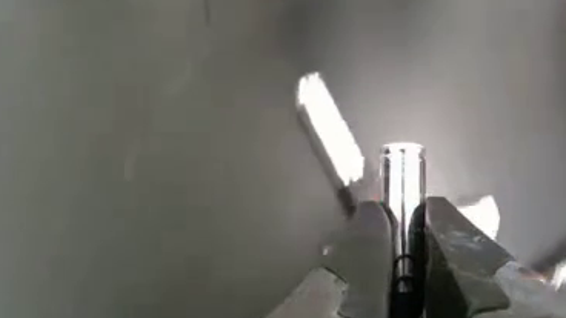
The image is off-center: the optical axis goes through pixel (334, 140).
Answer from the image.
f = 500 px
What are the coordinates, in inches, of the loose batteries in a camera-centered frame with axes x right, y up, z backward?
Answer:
[-0.1, 0.2, -6.0]
